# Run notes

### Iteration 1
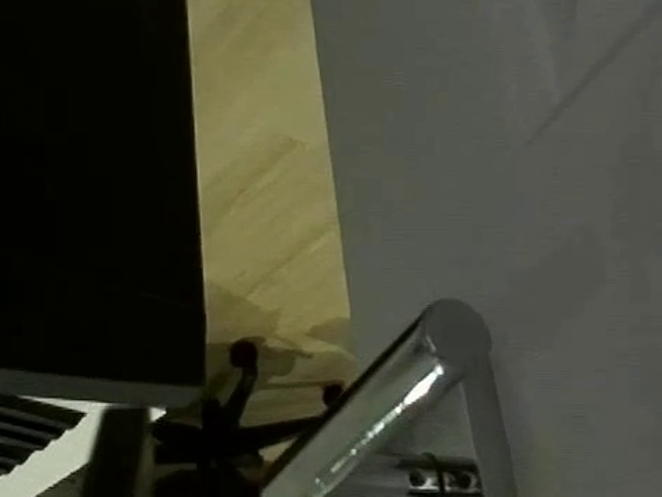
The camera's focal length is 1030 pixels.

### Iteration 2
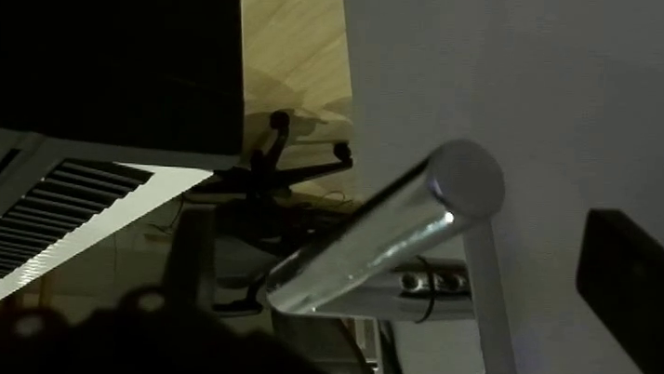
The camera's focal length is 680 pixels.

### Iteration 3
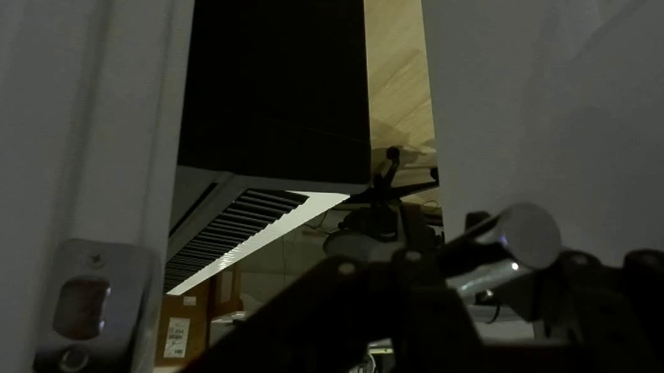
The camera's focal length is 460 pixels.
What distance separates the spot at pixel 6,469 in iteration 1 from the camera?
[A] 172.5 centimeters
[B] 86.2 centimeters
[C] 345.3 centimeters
[B] 86.2 centimeters

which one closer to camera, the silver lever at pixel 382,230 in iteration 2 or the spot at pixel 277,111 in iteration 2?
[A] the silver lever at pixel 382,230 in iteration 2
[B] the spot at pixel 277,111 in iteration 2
[A] the silver lever at pixel 382,230 in iteration 2


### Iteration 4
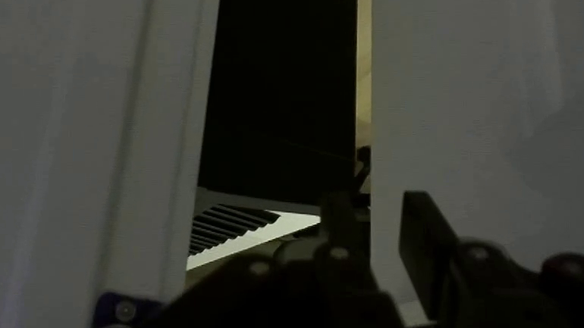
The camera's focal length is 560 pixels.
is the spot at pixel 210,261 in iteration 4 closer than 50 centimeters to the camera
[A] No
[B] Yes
[A] No

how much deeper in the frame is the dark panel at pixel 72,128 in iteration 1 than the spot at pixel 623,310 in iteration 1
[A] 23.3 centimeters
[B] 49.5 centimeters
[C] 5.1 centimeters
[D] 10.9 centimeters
[B] 49.5 centimeters

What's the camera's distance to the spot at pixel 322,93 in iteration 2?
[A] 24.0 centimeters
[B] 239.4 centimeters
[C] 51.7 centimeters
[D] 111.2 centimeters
[B] 239.4 centimeters

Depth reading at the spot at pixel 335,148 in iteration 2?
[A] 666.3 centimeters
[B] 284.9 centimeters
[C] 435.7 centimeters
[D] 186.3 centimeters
[B] 284.9 centimeters

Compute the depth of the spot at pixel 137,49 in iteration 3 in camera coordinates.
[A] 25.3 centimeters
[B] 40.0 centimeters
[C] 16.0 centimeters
[A] 25.3 centimeters

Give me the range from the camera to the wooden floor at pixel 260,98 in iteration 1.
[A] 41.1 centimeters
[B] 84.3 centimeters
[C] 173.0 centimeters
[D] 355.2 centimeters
[C] 173.0 centimeters

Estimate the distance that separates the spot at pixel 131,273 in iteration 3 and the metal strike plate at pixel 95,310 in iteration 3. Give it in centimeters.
2.1 centimeters.

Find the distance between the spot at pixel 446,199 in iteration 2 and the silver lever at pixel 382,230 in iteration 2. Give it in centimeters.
2.6 centimeters.

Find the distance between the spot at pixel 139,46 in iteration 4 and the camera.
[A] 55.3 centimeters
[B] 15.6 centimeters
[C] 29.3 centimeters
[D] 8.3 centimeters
[C] 29.3 centimeters

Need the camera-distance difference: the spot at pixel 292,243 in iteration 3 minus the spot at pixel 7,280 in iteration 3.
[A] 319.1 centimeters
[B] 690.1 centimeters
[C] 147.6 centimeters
[A] 319.1 centimeters

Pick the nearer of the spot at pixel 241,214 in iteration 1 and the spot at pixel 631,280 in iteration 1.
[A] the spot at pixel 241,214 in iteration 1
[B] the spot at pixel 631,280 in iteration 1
[B] the spot at pixel 631,280 in iteration 1

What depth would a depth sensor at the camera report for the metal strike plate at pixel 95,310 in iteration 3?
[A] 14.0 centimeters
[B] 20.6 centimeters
[B] 20.6 centimeters

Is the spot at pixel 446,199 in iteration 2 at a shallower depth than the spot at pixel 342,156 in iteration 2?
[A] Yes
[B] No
[A] Yes

